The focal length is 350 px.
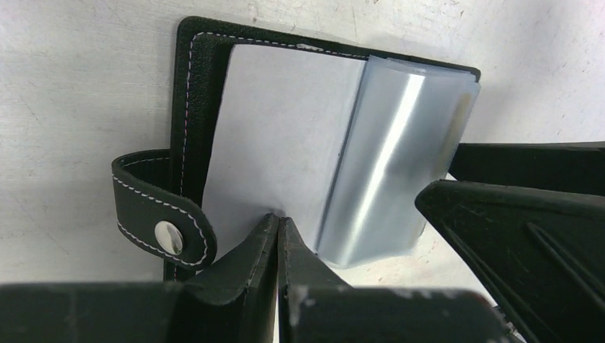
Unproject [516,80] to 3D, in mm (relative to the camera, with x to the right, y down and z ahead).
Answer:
(132, -56, 218)

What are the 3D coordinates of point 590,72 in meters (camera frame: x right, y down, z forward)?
(0.222, -0.076, 0.274)

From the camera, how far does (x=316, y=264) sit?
0.089m

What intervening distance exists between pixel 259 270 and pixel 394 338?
6.1 centimetres

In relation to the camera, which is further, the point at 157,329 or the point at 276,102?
the point at 276,102

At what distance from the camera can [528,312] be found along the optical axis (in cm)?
11.3

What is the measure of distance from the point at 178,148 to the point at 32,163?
0.040 m

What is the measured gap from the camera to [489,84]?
20.3 centimetres

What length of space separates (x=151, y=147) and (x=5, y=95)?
3.8 centimetres

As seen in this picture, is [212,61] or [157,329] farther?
[212,61]

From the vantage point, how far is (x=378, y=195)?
0.510 ft

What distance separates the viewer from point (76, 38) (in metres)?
0.087

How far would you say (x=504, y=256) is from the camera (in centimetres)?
11.5

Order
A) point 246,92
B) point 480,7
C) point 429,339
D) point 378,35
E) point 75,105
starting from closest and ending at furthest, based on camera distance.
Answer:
point 429,339
point 75,105
point 246,92
point 378,35
point 480,7

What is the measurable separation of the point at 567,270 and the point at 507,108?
15.1 centimetres

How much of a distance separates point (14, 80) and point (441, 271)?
295 mm

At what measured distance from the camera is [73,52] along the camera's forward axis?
3.46 inches

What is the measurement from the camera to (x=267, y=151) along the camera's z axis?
130 millimetres

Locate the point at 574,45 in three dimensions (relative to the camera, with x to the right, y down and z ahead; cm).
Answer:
(18.3, -8.4, 24.0)

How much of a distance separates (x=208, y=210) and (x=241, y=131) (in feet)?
0.105

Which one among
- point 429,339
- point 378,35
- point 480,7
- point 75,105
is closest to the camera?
point 429,339

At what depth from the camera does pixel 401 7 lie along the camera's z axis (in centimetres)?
14.3

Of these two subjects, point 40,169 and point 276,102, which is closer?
point 40,169
